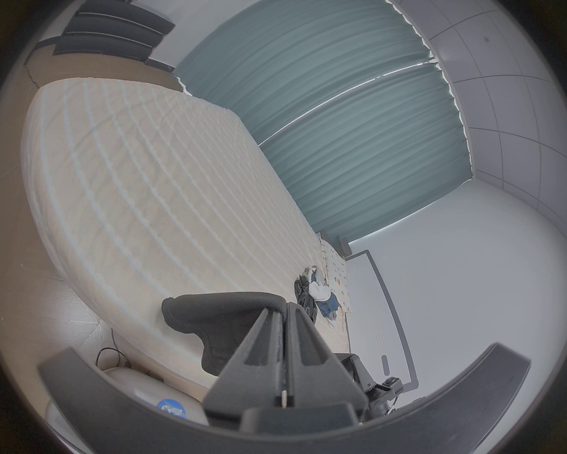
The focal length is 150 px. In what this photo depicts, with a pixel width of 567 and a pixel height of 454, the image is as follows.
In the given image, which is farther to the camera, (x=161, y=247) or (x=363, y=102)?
(x=363, y=102)

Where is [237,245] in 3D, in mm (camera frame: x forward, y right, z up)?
(517, -157, -64)

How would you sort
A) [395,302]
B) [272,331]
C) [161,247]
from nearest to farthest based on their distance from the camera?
1. [272,331]
2. [161,247]
3. [395,302]

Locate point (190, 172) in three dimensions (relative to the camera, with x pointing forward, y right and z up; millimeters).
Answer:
(452, -312, 184)

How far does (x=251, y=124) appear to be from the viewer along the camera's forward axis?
1478 mm

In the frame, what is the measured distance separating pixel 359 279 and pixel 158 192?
168.7cm

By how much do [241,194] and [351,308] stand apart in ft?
4.343

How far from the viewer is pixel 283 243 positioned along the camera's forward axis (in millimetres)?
846

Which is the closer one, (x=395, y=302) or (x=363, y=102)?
(x=395, y=302)

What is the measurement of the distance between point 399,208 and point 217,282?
2180mm

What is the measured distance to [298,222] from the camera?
1.273 metres

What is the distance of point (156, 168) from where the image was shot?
0.338 meters

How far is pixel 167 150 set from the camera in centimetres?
38.9

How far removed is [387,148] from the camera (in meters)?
1.378

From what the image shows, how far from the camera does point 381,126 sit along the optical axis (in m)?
1.282

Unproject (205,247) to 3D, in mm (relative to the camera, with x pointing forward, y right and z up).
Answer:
(395, -216, -57)

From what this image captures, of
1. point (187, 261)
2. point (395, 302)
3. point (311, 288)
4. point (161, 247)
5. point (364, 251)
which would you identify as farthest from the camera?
point (364, 251)

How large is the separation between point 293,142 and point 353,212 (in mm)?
1105

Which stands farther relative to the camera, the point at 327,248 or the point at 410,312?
the point at 327,248

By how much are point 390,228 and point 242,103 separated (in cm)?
232.4

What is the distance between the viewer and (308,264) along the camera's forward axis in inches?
40.37

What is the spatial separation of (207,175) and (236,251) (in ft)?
1.013

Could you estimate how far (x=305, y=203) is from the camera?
1854mm
